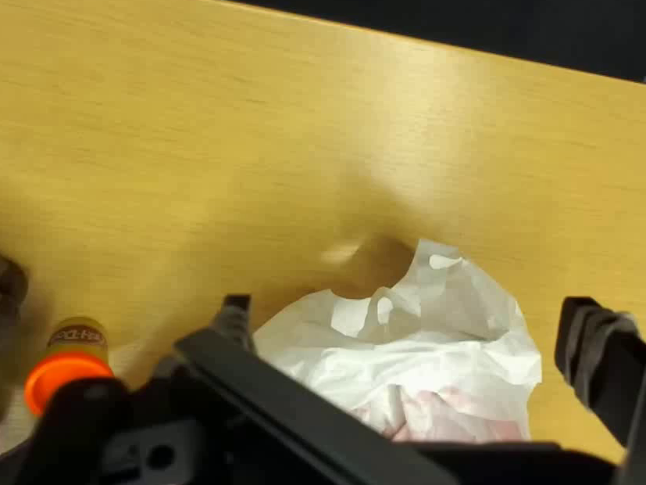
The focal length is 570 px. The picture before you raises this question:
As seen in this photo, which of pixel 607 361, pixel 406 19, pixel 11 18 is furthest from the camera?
pixel 406 19

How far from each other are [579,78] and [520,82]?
4.6 cm

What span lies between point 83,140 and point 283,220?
13.5 cm

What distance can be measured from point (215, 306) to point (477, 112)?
0.739ft

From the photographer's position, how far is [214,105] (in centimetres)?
34.4

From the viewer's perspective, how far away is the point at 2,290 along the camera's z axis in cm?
33.1

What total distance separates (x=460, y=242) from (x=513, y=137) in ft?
0.279

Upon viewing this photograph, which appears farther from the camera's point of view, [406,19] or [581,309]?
[406,19]

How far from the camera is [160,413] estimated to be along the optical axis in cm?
10.6

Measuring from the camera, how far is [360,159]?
1.266 ft

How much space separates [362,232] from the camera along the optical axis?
410 mm

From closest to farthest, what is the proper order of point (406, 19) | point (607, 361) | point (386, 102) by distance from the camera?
point (607, 361) → point (386, 102) → point (406, 19)

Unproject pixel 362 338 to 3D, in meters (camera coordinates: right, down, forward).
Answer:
(0.024, 0.058, 0.348)

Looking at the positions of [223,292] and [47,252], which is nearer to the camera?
[47,252]

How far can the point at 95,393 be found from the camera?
98 mm

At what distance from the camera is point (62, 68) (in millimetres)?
313

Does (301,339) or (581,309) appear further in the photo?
(301,339)

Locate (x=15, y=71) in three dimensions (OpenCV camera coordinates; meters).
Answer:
(-0.169, -0.094, 0.307)

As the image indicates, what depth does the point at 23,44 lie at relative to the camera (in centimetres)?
30.3

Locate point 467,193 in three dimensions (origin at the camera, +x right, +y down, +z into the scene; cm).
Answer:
(10.4, -3.5, 42.0)

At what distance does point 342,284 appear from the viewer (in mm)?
424

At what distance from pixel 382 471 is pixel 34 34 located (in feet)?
1.026

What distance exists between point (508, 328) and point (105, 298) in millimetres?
262
